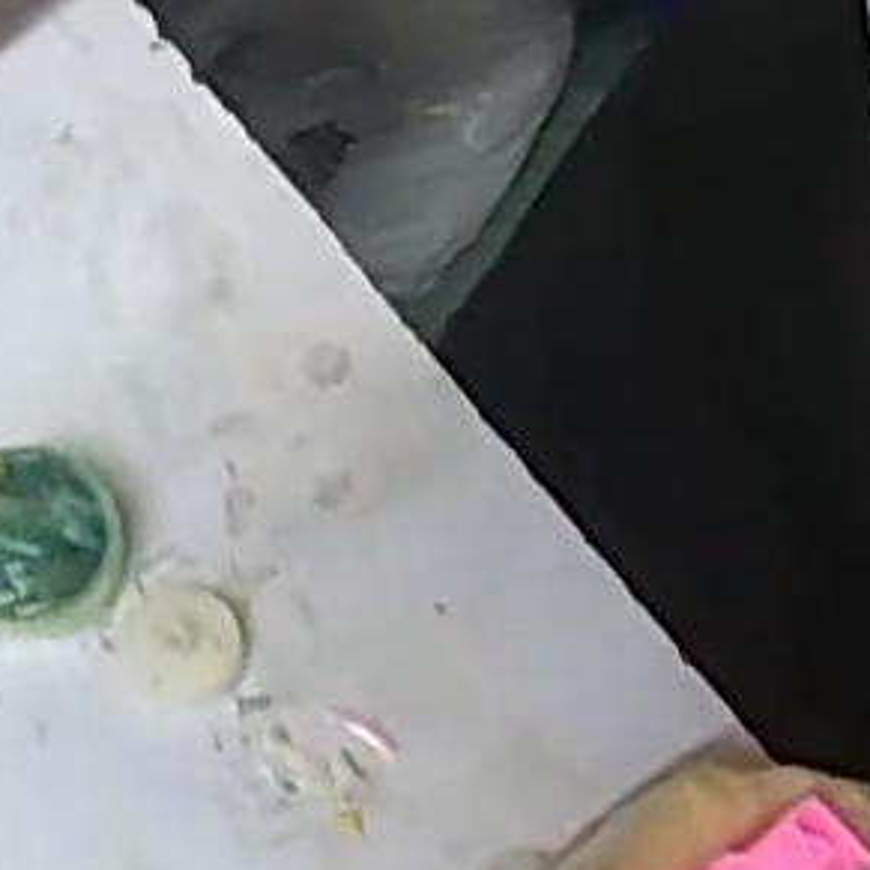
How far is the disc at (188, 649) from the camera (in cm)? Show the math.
Endpoints: (110, 639), (249, 639)
True span ≈ 2.6 cm
Apparent span = 249 - 110 = 139 px
Focal length ≈ 1690 px
Distance from the camera = focal length * true span / apparent span = 1690 * 2.6 / 139 = 31.6 cm
